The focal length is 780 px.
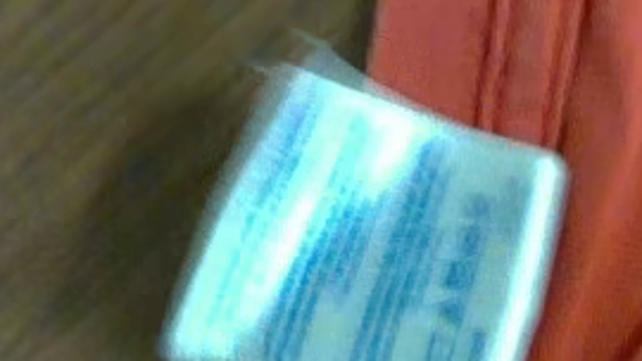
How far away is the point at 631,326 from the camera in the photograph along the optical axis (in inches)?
3.61

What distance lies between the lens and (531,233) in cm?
7.7

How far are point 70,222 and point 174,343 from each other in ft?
0.106

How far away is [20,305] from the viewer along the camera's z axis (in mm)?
106

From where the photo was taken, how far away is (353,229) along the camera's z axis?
80 mm

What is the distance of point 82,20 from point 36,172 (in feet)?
0.067

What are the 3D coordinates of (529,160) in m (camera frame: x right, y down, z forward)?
(0.022, -0.002, 0.079)

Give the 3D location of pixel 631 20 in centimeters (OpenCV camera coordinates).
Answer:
(3.8, -2.0, 9.0)

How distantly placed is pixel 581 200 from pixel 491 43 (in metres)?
0.022

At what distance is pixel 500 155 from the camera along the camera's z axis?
0.080 m

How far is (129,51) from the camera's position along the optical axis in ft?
0.342

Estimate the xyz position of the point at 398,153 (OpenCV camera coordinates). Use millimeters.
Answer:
(8, -3, 81)

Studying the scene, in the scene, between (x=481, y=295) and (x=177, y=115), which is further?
(x=177, y=115)

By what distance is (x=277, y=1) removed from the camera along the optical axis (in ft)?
0.332

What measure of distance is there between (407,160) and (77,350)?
0.174 ft

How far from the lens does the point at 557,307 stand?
9.2cm

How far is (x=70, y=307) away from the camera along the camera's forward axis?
10.6 cm

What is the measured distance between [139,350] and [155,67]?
37 millimetres

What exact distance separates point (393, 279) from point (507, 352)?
0.014m

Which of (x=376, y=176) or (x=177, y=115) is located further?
(x=177, y=115)
